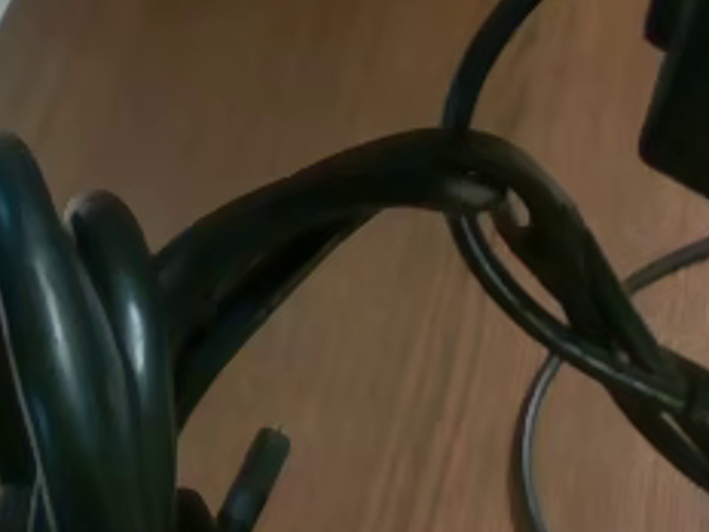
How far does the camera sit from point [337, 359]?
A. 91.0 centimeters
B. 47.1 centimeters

B

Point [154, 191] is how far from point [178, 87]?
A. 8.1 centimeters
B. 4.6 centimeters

A

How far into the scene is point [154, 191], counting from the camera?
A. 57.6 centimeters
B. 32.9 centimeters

A

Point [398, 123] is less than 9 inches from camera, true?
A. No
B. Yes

A

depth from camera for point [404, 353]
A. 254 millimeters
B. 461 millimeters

B

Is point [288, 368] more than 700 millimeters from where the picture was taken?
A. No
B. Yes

A

